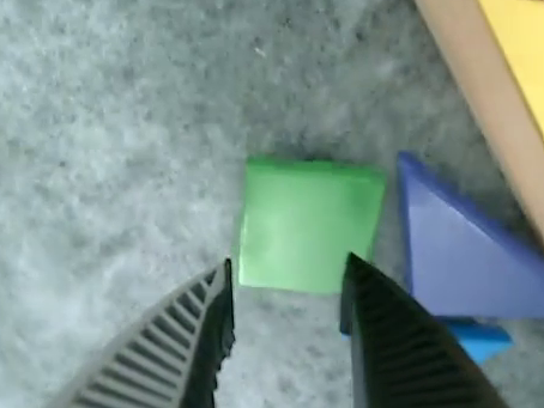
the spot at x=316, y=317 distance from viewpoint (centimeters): 16.2
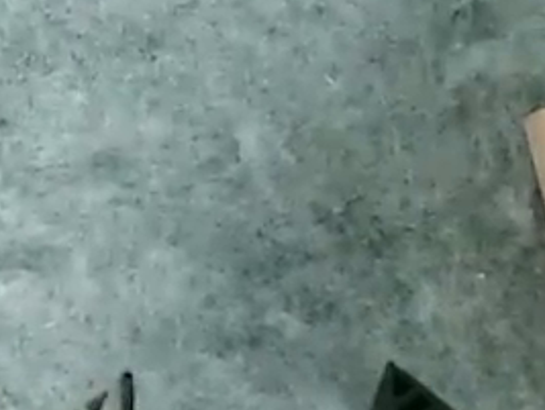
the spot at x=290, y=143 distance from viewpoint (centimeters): 16.5
